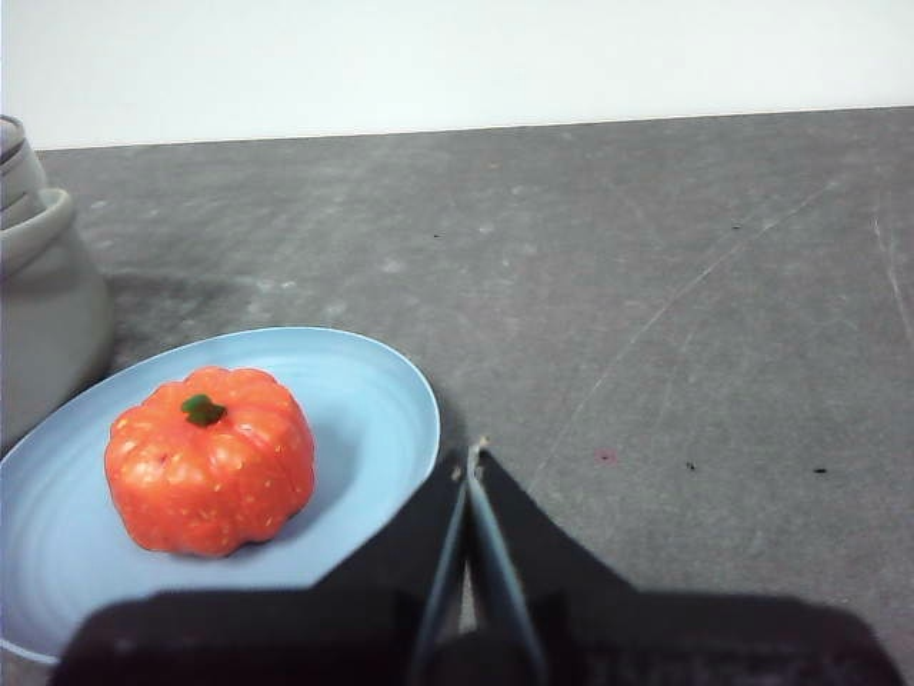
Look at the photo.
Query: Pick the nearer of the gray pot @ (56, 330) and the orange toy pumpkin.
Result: The orange toy pumpkin.
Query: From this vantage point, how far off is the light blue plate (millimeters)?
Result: 273 millimetres.
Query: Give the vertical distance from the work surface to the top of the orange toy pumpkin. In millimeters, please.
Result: 65 millimetres.
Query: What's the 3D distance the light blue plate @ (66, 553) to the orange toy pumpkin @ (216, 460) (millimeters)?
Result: 95 millimetres.
